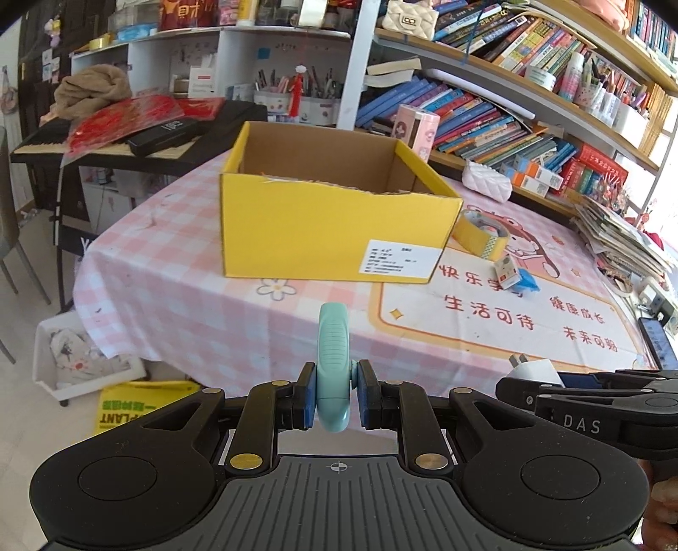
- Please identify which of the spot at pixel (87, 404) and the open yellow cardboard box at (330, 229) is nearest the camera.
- The open yellow cardboard box at (330, 229)
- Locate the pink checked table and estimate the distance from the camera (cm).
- (190, 288), 30.7cm
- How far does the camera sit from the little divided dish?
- Little divided dish not visible
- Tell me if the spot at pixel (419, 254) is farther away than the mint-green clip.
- Yes
